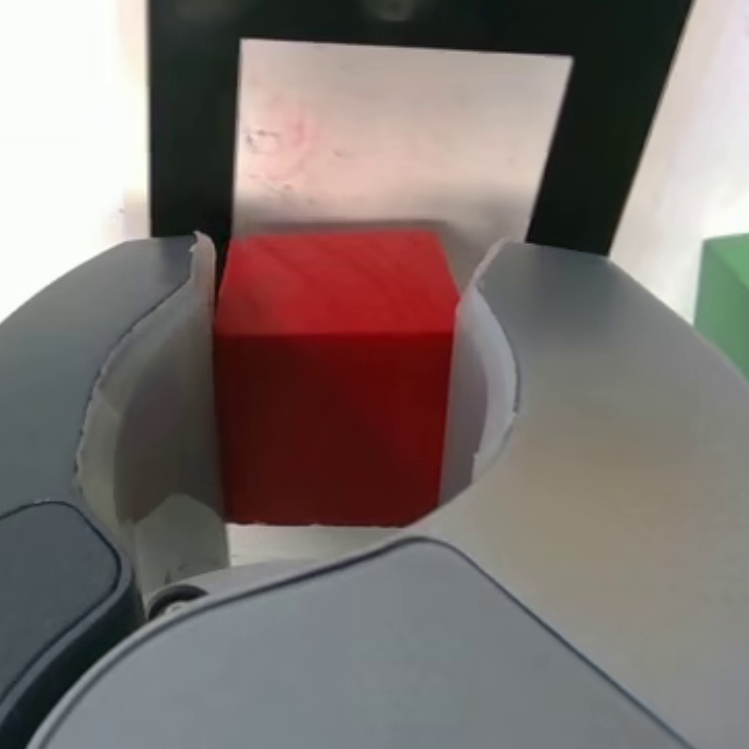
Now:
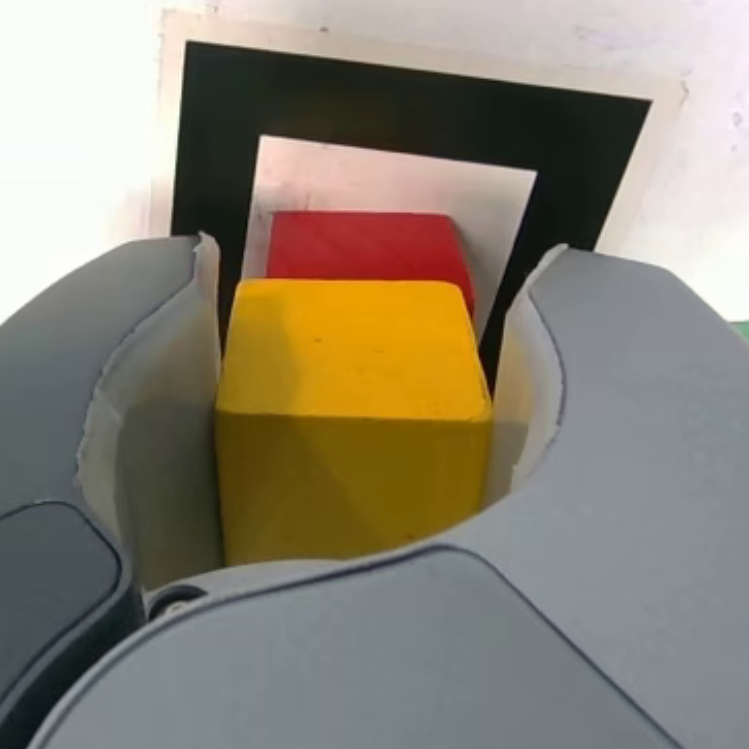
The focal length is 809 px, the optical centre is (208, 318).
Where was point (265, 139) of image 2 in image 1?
[246, 47]
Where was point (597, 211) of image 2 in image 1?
[645, 102]
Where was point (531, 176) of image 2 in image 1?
[565, 64]
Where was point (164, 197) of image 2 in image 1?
[138, 124]
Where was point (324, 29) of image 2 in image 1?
out of view
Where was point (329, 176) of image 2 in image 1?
[326, 83]
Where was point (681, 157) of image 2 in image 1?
[748, 25]
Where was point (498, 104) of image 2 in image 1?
out of view
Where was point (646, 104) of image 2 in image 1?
out of view
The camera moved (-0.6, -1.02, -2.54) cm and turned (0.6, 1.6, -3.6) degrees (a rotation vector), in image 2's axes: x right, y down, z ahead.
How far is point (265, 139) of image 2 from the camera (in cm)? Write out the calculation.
Match in image 1: (246, 47)
Lens distortion: small
With the camera's turn undone = (246, 47) rotated by (-0.6, -1.6, 3.6) degrees = (240, 59)
Disparity in y = 59 − 139 = -80 px
Pixels from centre = 59 − 318 = -259 px
Depth = (focal length × move down − pixels from centre × move ahead) ÷ disparity = (809 × (-1.02) − (-259) × (-2.54)) ÷ (-80) = (-825.18 − 657.86) ÷ (-80) = -1483.04 ÷ (-80) = 18.5 cm
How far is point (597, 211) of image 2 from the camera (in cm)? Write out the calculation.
Match in image 1: (645, 102)
Lens distortion: small
With the camera's turn undone = (645, 102) rotated by (-0.6, -1.6, 3.6) degrees = (627, 141)
Disparity in y = 141 − 211 = -70 px
Pixels from centre = 141 − 318 = -177 px
Depth = (focal length × move down − pixels from centre × move ahead) ÷ disparity = (809 × (-1.02) − (-177) × (-2.54)) ÷ (-70) = (-825.18 − 449.58) ÷ (-70) = -1274.76 ÷ (-70) = 18.2 cm
